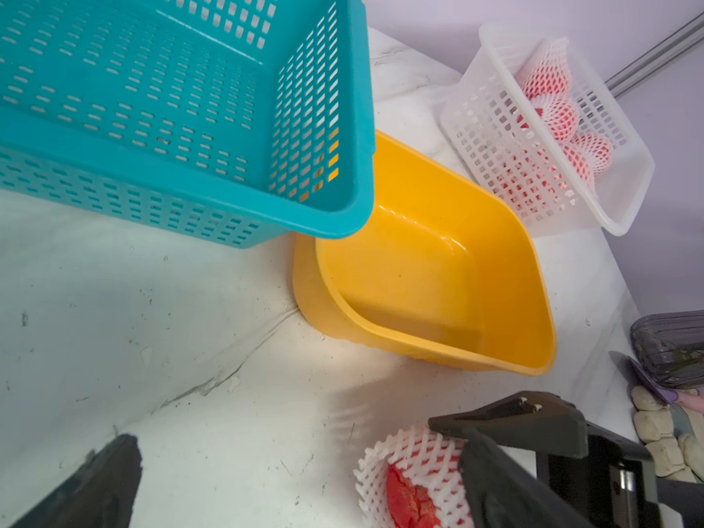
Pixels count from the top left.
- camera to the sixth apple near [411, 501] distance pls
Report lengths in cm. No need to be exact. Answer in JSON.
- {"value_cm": 19}
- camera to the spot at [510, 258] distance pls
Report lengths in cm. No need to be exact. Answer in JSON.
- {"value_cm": 36}
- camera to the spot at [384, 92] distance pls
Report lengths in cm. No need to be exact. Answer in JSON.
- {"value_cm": 43}
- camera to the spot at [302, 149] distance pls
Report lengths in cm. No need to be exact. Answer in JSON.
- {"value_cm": 24}
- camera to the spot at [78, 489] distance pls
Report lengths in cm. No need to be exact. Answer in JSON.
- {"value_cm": 6}
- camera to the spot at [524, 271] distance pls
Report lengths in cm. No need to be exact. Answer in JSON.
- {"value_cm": 35}
